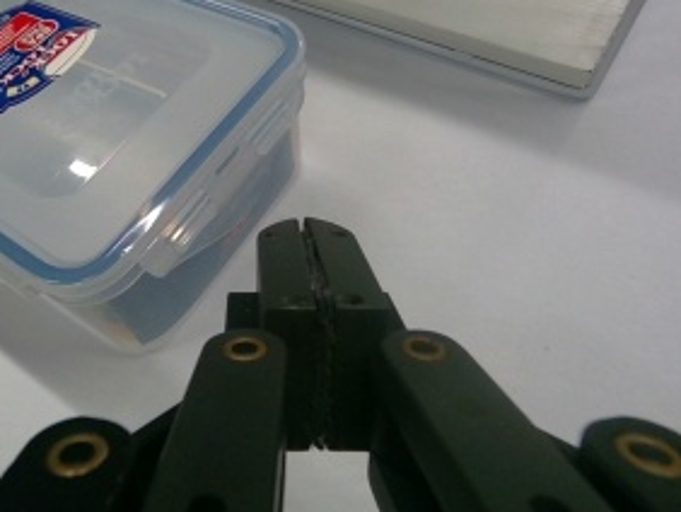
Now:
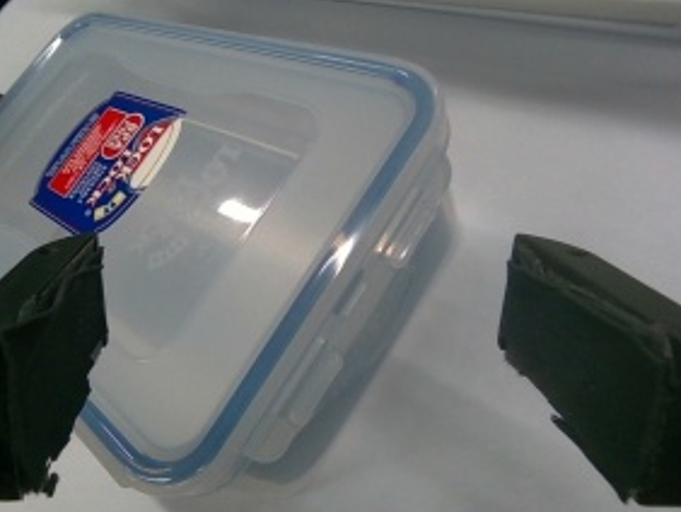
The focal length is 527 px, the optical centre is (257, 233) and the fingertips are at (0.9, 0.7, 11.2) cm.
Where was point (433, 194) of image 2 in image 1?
[290, 108]
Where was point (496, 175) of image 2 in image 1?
[331, 130]
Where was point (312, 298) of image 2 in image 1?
[200, 160]
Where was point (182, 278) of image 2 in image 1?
[92, 141]
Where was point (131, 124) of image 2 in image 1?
[45, 27]
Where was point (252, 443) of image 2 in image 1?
[146, 257]
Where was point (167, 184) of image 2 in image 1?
[79, 76]
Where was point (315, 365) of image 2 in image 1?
[195, 210]
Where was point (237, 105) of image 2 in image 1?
[145, 27]
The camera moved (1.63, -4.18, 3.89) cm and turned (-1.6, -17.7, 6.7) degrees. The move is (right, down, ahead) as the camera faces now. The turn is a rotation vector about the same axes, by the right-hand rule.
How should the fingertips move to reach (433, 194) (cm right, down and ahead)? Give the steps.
Same point in image 1: (290, 108)
Lens distortion: small
Without the rotation = (290, 108) rotated by (1.6, 17.7, -6.7) degrees = (445, 70)
Parallax in y = 70 - 194 = -124 px
Pixels from centre = 70 - 233 = -163 px
Depth = (focal length * move down - pixels from centre * move ahead) / parallax = (527 * (-4.18) - (-163) * 3.89) / (-124) = (-2202.86 - (-634.07)) / (-124) = -1568.79 / (-124) = 12.7 cm
Right of the camera = (x - centre x) * depth / focal length = (433 - 257) * 12.7 / 527 = 4.2 cm
Down from the camera = (y - centre y) * depth / focal length = (194 - 233) * 12.7 / 527 = -0.9 cm
Offset = (right, down, depth) - fingertips = (4.2, -0.9, 12.7) - (0.9, 0.7, 11.2) = (3.3, -1.6, 1.5) cm
If I closed now, would that point be between the fingertips? no
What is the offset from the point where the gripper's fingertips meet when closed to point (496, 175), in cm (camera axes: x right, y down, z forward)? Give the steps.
Same point in image 1: (331, 130)
Lens distortion: small
Without the rotation = (331, 130) rotated by (1.6, 17.7, -6.7) degrees = (496, 85)
Parallax in y = 85 - 175 = -90 px
Pixels from centre = 85 - 233 = -148 px
Depth = (focal length * move down - pixels from centre * move ahead) / parallax = (527 * (-4.18) - (-148) * 3.89) / (-90) = (-2202.86 - (-575.72)) / (-90) = -1627.14 / (-90) = 18.1 cm
Right of the camera = (x - centre x) * depth / focal length = (496 - 257) * 18.1 / 527 = 8.2 cm
Down from the camera = (y - centre y) * depth / focal length = (175 - 233) * 18.1 / 527 = -2.0 cm
Offset = (right, down, depth) - fingertips = (8.2, -2.0, 18.1) - (0.9, 0.7, 11.2) = (7.3, -2.7, 6.9) cm
If I closed now, would that point be between the fingertips? no
